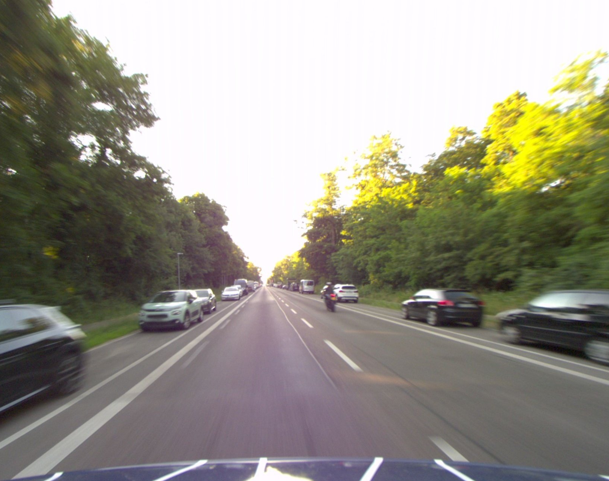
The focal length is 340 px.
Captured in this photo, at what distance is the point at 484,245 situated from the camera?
22060mm

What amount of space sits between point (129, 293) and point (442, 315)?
21767 millimetres

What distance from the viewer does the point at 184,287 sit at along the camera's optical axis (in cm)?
3989

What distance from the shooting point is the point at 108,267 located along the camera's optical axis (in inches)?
948

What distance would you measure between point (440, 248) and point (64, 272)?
24250mm

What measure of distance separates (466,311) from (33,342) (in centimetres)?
1233

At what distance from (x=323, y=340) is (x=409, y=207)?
33400mm

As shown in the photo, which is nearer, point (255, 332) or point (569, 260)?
point (255, 332)

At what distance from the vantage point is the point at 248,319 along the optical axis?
15.6 meters

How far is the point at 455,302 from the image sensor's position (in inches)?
489

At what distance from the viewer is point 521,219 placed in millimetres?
21068

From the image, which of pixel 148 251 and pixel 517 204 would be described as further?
pixel 148 251

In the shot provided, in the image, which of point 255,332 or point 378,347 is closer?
point 378,347

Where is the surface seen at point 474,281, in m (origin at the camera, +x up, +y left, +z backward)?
(-2.79, -10.87, -23.61)

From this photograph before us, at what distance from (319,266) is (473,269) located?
47.6 metres

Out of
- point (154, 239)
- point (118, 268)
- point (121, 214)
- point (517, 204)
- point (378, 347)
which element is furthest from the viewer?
point (154, 239)

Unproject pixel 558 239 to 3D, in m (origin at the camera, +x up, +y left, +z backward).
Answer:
(-0.11, -16.16, -24.40)

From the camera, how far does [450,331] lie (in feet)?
41.3

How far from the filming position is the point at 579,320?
730 cm

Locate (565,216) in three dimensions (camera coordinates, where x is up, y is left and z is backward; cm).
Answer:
(119, -1495, -2223)

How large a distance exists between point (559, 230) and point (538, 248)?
9.42 ft

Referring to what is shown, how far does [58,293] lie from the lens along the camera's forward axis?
49.1ft

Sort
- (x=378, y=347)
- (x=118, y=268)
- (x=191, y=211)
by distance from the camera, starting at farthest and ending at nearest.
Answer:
(x=191, y=211)
(x=118, y=268)
(x=378, y=347)
